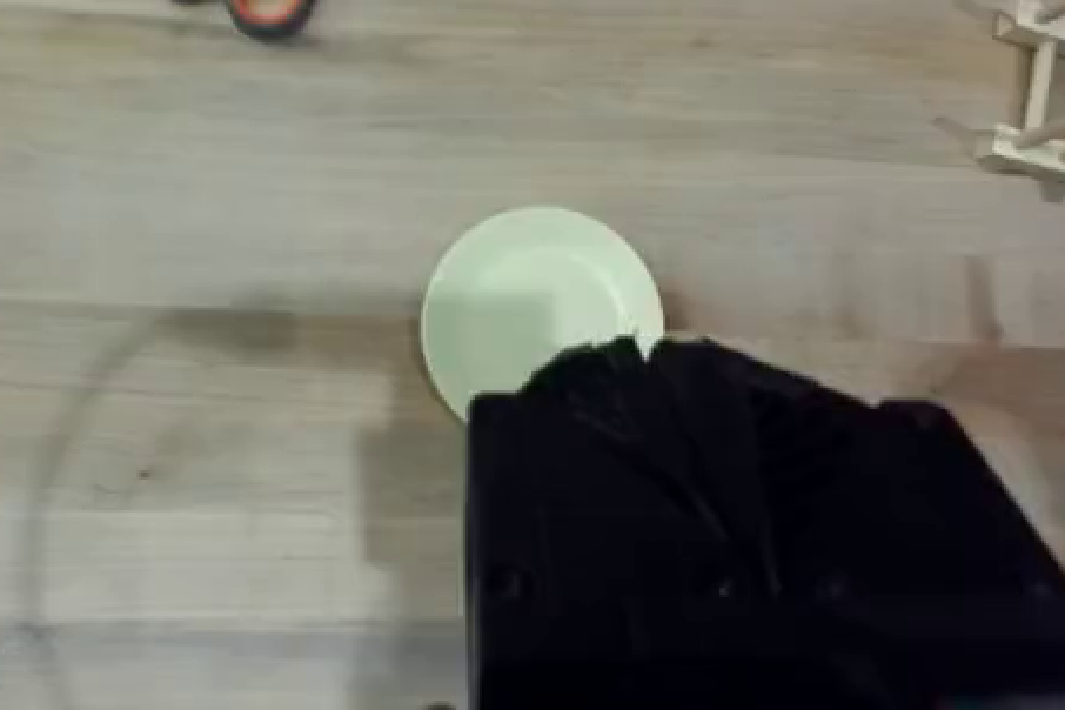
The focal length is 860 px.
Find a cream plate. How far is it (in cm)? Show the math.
Position in the image: (544, 306)
Endpoints: (419, 341), (641, 256)
Apparent size = √((641 − 419)² + (341 − 256)²) = 238 px
True size ≈ 11.4 cm
Depth = focal length × true size / apparent size = 860 × 11.4 / 238 = 41.2 cm
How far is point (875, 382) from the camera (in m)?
0.424
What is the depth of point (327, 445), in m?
0.391
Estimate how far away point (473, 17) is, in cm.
42.1
